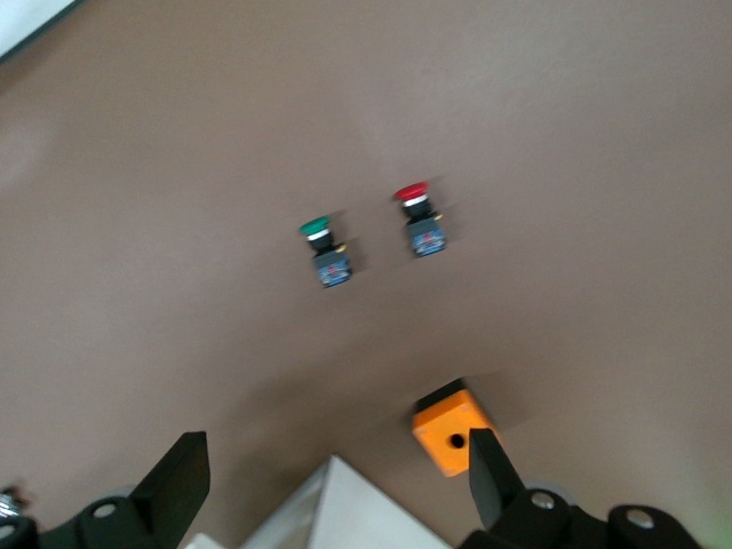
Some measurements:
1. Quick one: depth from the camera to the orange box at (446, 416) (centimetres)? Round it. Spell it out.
fifty-two centimetres
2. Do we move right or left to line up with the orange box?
right
